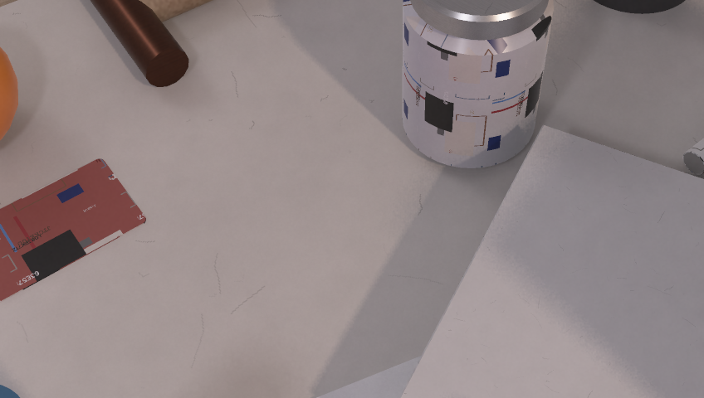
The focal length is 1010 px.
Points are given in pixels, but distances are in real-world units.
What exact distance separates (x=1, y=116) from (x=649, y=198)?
1.081 feet

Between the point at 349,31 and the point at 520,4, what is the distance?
17.0 cm

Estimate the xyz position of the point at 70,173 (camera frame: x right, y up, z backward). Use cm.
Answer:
(-15.3, 1.4, -54.6)

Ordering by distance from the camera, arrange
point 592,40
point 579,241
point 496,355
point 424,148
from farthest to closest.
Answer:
1. point 592,40
2. point 424,148
3. point 579,241
4. point 496,355

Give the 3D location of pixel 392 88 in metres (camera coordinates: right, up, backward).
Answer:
(0.023, 0.063, -0.577)

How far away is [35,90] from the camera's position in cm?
58.6

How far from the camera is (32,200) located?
0.535 metres

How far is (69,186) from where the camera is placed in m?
0.540

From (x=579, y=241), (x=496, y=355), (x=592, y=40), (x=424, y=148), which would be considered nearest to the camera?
(x=496, y=355)

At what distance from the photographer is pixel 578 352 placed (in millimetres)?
417

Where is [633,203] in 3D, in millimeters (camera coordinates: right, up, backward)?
(129, -2, -463)

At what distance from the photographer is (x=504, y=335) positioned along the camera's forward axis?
0.423 m

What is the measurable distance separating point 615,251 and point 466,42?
11.7 centimetres

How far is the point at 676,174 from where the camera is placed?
472mm

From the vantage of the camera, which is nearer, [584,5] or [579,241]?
[579,241]

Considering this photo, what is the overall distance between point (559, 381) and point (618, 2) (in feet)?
0.931

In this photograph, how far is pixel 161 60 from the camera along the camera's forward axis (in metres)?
0.568

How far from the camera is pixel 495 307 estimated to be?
17.00 inches

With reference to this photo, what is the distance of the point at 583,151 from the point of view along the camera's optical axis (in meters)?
0.482

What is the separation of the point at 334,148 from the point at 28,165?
16.8cm

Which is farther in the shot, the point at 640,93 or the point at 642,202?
the point at 640,93

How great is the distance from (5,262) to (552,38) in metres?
0.332

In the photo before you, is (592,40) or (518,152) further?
(592,40)
